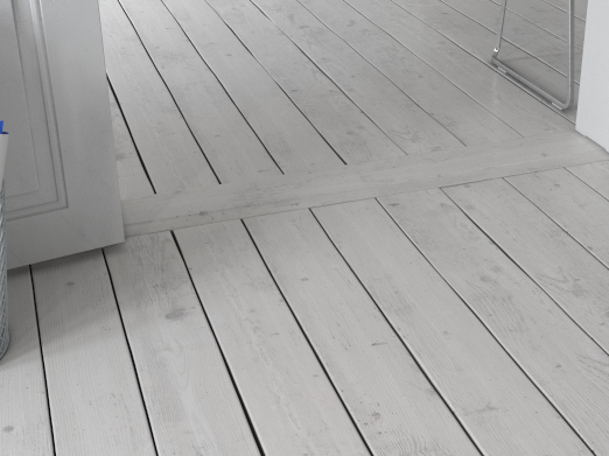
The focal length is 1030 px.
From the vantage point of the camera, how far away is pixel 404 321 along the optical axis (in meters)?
2.14

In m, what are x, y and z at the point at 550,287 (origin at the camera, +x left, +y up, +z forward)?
(-0.51, -0.12, 2.25)

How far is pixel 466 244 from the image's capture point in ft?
7.94

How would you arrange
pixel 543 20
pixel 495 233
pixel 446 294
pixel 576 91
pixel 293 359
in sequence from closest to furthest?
pixel 293 359 < pixel 446 294 < pixel 495 233 < pixel 576 91 < pixel 543 20

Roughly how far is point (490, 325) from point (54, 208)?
3.20 ft

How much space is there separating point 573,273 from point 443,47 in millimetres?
1539

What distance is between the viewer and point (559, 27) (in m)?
3.81

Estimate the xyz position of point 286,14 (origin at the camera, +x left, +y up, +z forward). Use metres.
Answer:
(0.07, 0.84, 4.07)

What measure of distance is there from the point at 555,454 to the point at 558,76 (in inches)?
72.3

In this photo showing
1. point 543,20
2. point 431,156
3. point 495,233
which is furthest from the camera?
point 543,20

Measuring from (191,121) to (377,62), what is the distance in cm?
76

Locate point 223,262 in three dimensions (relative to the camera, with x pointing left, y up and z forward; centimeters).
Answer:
(19, -8, 236)

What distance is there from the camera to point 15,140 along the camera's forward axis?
2.18 m

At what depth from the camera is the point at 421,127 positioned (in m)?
3.03

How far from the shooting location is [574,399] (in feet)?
6.29

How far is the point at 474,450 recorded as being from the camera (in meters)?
1.80

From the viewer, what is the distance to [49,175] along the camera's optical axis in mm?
2257

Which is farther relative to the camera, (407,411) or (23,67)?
(23,67)

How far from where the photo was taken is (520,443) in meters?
1.81

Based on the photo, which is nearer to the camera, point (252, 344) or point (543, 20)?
point (252, 344)

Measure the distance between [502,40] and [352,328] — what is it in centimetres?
190

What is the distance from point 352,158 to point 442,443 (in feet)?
3.89

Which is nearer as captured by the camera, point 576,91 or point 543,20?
point 576,91
